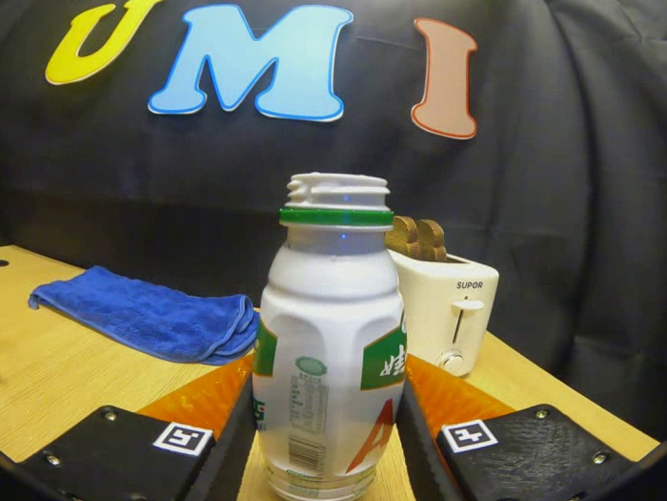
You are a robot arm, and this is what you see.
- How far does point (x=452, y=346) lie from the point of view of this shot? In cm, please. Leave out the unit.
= 30.4
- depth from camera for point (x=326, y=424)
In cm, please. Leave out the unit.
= 8.7
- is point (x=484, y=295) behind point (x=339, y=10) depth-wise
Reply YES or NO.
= NO
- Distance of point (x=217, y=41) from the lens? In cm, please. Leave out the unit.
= 38.7
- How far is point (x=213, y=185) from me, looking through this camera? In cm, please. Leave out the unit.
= 45.0
